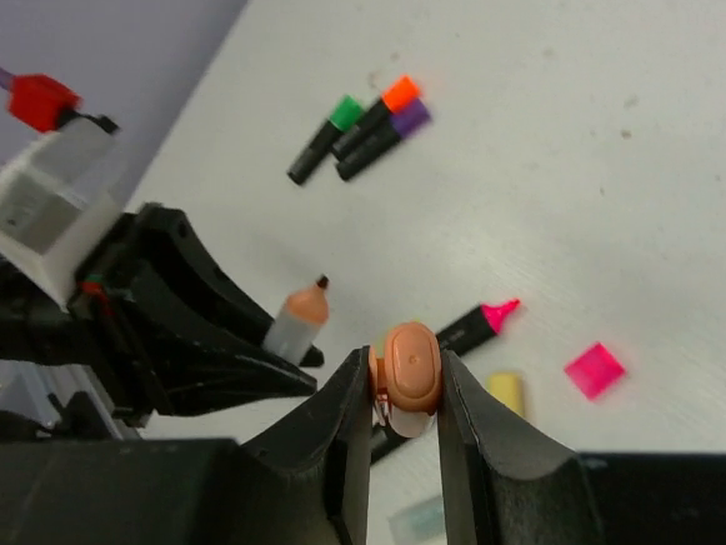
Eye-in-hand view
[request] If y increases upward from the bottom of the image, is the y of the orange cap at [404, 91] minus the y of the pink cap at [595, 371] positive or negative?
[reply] positive
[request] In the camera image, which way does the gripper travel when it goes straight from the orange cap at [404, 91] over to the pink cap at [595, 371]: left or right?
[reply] right
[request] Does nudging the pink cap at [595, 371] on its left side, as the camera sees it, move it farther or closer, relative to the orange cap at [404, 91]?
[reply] farther
